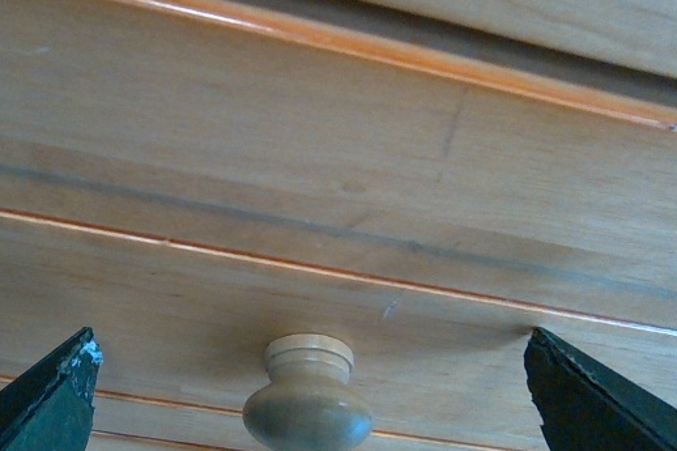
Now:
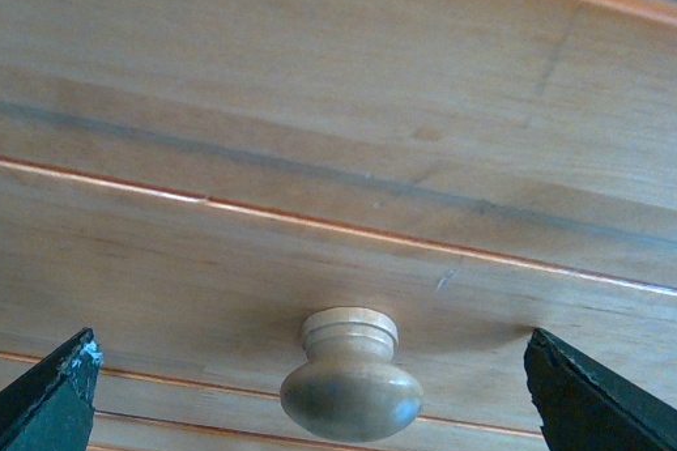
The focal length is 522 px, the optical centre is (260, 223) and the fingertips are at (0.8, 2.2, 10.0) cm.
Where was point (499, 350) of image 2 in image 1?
[451, 372]
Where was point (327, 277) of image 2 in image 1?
[283, 308]
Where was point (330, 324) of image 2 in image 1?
[288, 350]
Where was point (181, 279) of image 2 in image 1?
[151, 309]
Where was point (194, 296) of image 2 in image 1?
[165, 324]
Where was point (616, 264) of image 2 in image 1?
[542, 295]
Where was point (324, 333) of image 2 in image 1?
[283, 357]
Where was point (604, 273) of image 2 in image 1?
[533, 303]
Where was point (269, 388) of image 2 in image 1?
[240, 407]
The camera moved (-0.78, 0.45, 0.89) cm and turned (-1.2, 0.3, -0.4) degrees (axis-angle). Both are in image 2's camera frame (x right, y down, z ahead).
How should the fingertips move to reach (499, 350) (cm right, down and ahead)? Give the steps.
Match in image 1: (451, 372)
Lens distortion: small
Corrected for the turn = (451, 372) rotated by (1.2, -0.3, 0.4) degrees = (446, 361)
Parallax in x = 446 - 499 = -53 px
Pixels from centre = 446 - 260 = 186 px
Depth = (focal length × move right - pixels from centre × move ahead) / parallax = (522 × (-0.78) - 186 × 0.89) / (-53) = (-407.16 - 165.54) / (-53) = -572.7 / (-53) = 10.8 cm
Right of the camera = (x - centre x) × depth / focal length = (499 - 260) × 10.8 / 522 = 4.9 cm
Down from the camera = (y - centre y) × depth / focal length = (350 - 223) × 10.8 / 522 = 2.6 cm
From the fingertips = (right, down, depth) - fingertips = (4.9, 2.6, 10.8) - (0.8, 2.2, 10.0) = (4.1, 0.4, 0.8) cm
Would the fingertips close on that exact spot? maybe
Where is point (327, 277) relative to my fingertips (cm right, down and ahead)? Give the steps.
Match in image 1: (283, 308)
Lens distortion: small
Corrected for the turn = (283, 308) rotated by (1.2, -0.3, 0.4) degrees = (280, 297)
Parallax in x = 280 - 327 = -47 px
Pixels from centre = 280 - 260 = 20 px
Depth = (focal length × move right - pixels from centre × move ahead) / parallax = (522 × (-0.78) - 20 × 0.89) / (-47) = (-407.16 - 17.8) / (-47) = -424.96 / (-47) = 9.0 cm
Right of the camera = (x - centre x) × depth / focal length = (327 - 260) × 9.0 / 522 = 1.2 cm
Down from the camera = (y - centre y) × depth / focal length = (277 - 223) × 9.0 / 522 = 0.9 cm
From the fingertips = (right, down, depth) - fingertips = (1.2, 0.9, 9.0) - (0.8, 2.2, 10.0) = (0.4, -1.3, -1.0) cm
Would the fingertips close on that exact spot? maybe
